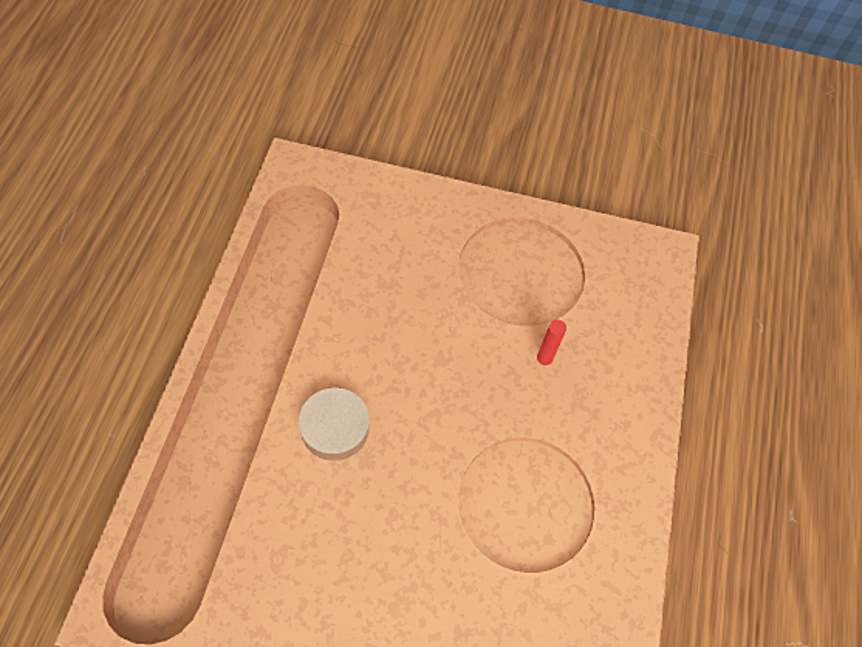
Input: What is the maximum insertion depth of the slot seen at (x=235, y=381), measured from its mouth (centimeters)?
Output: 1.2 cm
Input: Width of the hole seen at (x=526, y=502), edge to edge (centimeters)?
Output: 4.6 cm
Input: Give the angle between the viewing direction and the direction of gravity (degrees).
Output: 28°
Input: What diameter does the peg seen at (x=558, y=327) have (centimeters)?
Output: 0.6 cm
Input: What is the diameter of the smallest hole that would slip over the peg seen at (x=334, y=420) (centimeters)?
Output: 2.4 cm
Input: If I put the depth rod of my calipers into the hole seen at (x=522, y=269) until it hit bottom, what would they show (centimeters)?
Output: 0.4 cm
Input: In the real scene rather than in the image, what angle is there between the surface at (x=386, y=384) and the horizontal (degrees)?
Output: 0°
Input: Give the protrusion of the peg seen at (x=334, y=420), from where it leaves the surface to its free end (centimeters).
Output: 0.7 cm
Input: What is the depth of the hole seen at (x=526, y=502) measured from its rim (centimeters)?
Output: 0.3 cm
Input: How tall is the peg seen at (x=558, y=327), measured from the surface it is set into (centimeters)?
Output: 2.4 cm
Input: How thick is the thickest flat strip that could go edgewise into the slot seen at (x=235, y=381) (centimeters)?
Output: 3.0 cm
